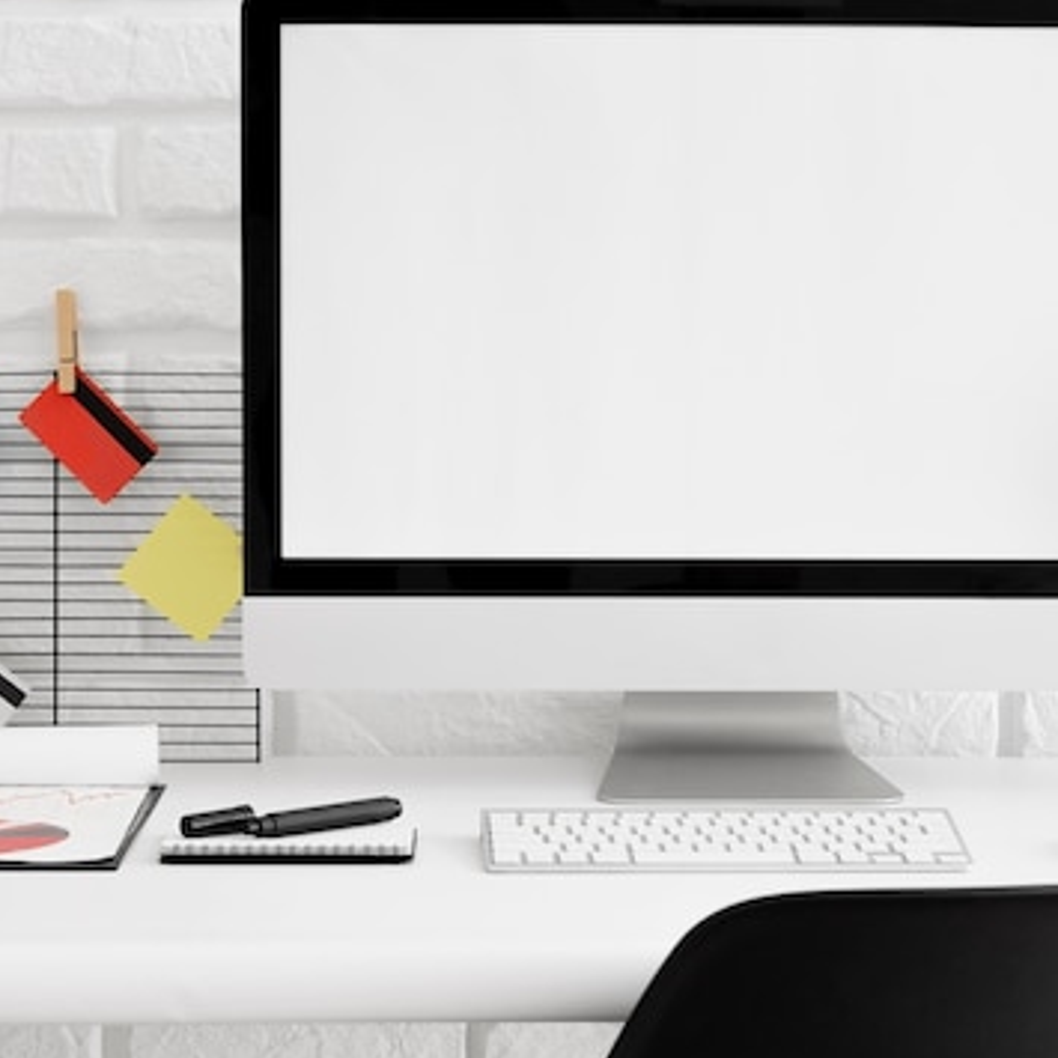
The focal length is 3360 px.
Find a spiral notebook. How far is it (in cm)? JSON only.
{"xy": [299, 847], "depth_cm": 194.1}
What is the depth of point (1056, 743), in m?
2.336
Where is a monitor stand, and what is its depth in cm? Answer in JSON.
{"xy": [737, 752], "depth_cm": 214.3}
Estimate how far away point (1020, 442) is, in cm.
207.4
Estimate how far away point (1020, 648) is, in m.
2.075
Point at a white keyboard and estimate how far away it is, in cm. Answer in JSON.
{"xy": [722, 841], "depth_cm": 192.4}
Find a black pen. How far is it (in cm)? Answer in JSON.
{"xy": [290, 818], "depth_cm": 199.7}
